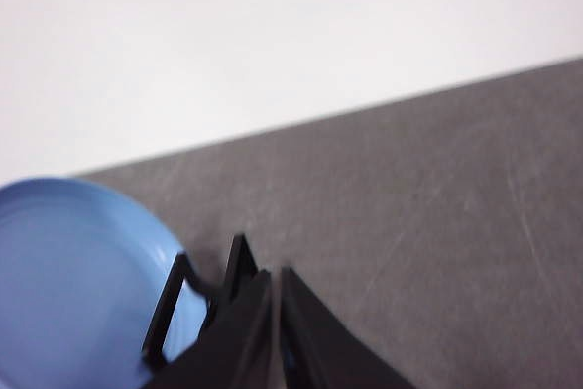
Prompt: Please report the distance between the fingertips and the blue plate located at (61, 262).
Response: About 27.3 centimetres from the blue plate.

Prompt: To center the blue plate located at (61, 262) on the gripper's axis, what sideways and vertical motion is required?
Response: The gripper should go 16.1 centimetres left and 11.2 centimetres down.

